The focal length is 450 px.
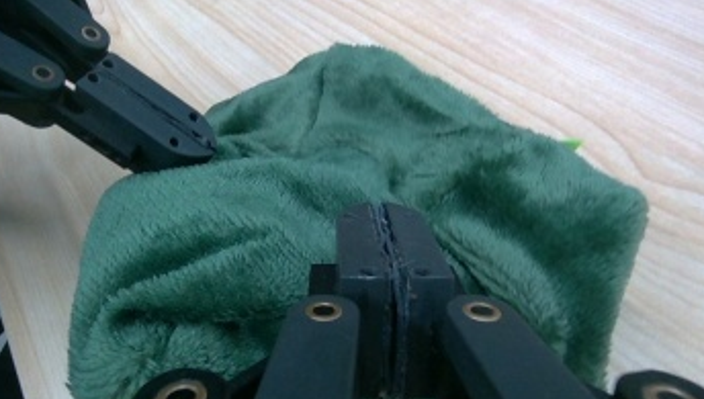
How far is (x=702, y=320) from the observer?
151mm

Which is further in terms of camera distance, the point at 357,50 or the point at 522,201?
the point at 357,50

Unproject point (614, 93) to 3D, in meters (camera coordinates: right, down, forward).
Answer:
(0.124, -0.050, 0.213)

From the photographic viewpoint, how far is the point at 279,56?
0.272 meters

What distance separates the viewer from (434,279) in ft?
0.244

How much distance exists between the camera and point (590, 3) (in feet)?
0.832

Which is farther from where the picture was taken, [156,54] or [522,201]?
[156,54]

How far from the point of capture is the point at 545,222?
4.43 inches

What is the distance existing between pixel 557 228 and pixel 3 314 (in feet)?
0.768

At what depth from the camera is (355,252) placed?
8.3cm

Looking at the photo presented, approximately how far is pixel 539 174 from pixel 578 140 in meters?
0.091

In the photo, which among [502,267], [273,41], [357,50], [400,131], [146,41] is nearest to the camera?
[502,267]

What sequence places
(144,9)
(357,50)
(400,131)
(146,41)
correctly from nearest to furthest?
(400,131)
(357,50)
(146,41)
(144,9)

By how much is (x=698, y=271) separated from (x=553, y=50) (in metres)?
0.130

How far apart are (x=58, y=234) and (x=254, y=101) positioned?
129 mm

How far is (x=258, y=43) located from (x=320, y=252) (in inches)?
8.64

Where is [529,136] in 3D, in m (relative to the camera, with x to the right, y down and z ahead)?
(0.049, -0.018, 0.125)

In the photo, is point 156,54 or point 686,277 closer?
point 686,277

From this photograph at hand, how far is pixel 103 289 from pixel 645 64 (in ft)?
0.817

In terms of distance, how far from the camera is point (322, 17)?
0.944ft

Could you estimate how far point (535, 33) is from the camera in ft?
0.809

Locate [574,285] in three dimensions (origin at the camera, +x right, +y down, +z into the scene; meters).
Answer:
(0.050, 0.020, 0.101)

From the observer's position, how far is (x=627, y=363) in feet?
0.482
